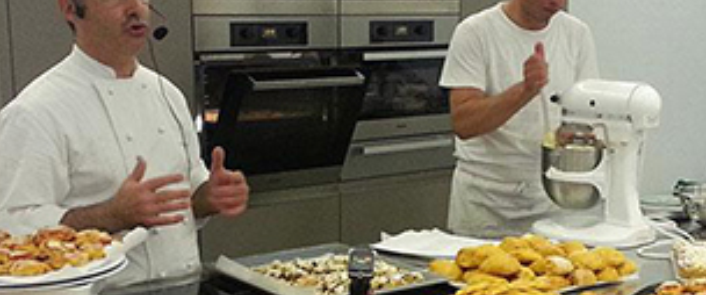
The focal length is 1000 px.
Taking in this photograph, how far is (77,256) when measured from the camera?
180 cm

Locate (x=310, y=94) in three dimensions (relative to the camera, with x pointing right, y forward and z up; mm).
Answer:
(-173, 4073, 216)

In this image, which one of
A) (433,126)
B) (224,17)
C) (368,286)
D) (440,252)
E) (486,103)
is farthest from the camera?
(433,126)

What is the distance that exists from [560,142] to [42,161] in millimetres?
1317

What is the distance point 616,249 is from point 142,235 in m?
1.17

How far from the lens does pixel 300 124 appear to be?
411 cm

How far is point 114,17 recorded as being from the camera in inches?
106

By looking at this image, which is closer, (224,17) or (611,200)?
(611,200)

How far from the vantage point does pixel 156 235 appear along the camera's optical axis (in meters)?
2.71

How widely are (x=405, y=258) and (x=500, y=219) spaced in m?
1.14

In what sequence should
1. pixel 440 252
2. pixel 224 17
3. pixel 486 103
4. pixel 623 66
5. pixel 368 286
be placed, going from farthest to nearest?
pixel 623 66 → pixel 224 17 → pixel 486 103 → pixel 440 252 → pixel 368 286

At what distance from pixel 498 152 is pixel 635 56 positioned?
269 centimetres

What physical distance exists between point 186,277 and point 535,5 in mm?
1686

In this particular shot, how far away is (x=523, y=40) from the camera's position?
11.4ft

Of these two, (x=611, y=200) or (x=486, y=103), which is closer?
(x=611, y=200)

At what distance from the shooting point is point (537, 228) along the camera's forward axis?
263 centimetres

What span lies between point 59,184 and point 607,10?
3.90 metres

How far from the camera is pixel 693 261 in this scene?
2.21 metres

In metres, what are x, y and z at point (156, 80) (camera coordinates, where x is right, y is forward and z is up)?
(-0.56, 2.90, 0.19)

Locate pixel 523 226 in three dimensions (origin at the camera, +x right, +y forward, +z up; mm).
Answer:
(529, 3064, -245)

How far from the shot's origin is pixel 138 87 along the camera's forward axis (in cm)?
282

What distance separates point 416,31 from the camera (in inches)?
177

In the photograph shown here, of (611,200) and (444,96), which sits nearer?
(611,200)
